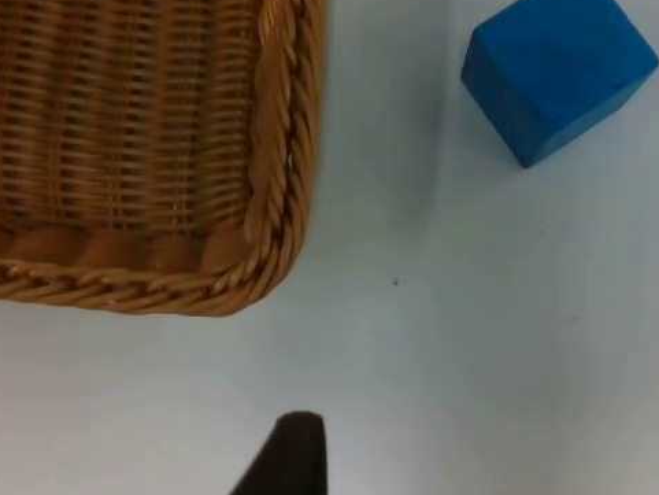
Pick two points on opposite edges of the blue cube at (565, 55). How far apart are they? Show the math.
Actual span ≈ 6.7 cm
Edges: (483, 111), (626, 15)
Span in the image = √((626 − 483)² + (111 − 15)²) = 172 px
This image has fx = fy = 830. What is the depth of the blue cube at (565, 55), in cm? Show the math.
Depth = focal length × actual span ÷ span in the image = 830 × 6.7 ÷ 172 = 32.3 cm
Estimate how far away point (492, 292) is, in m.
0.343
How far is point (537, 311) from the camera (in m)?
0.342
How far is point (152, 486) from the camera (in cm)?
33.2
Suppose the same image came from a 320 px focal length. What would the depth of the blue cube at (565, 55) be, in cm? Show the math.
Depth = focal length × actual span ÷ span in the image = 320 × 6.7 ÷ 172 = 12.5 cm
